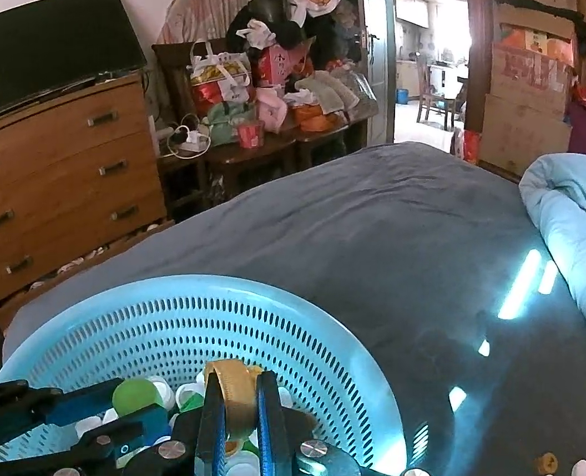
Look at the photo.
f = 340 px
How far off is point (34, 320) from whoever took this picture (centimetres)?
About 42.5 centimeters

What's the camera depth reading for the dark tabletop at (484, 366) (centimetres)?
About 38.9 centimeters

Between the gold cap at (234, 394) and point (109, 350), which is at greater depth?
Point (109, 350)

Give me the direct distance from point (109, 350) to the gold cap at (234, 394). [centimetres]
About 27.5 centimeters

